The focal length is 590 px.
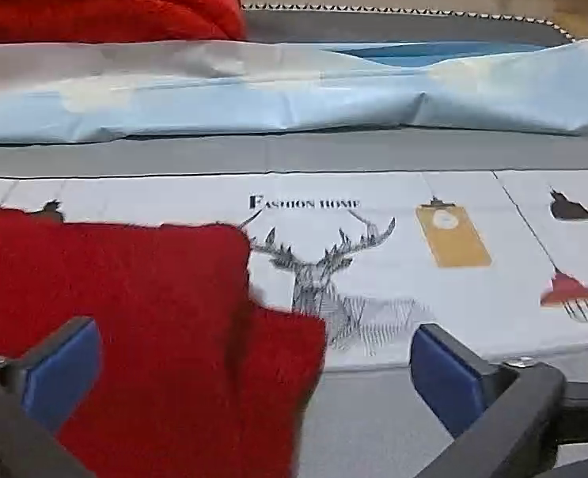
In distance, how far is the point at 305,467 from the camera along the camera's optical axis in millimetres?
385

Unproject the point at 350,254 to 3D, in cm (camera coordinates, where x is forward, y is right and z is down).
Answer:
(58.8, 5.7, 1.6)

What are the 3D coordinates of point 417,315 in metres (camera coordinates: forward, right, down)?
(0.515, 0.109, 0.068)

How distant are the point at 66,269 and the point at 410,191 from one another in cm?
41.7

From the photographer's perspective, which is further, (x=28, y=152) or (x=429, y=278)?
(x=28, y=152)

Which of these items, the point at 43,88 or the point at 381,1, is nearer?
the point at 43,88

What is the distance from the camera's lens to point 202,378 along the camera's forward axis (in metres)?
0.341

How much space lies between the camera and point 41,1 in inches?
32.70

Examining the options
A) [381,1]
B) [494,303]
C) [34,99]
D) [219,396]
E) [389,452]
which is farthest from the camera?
[381,1]

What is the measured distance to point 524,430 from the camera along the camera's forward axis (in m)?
0.074

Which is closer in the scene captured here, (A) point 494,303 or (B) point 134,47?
(A) point 494,303

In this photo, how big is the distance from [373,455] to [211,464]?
137 millimetres

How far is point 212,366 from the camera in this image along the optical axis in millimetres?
347

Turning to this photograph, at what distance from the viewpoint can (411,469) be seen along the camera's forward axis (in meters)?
0.384

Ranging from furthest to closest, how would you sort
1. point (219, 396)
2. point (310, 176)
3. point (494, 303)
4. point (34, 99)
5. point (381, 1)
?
point (381, 1) > point (34, 99) > point (310, 176) > point (494, 303) > point (219, 396)

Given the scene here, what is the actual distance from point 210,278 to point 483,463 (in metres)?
0.372

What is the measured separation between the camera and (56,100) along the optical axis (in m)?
0.860

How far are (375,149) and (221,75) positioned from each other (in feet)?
1.019

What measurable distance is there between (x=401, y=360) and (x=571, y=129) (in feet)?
1.821

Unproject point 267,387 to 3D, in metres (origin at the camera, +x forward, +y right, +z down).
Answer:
(0.425, -0.018, 0.109)

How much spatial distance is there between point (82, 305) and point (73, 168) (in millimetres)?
389

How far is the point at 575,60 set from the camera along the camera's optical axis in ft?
2.952

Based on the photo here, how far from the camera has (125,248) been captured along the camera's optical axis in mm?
460
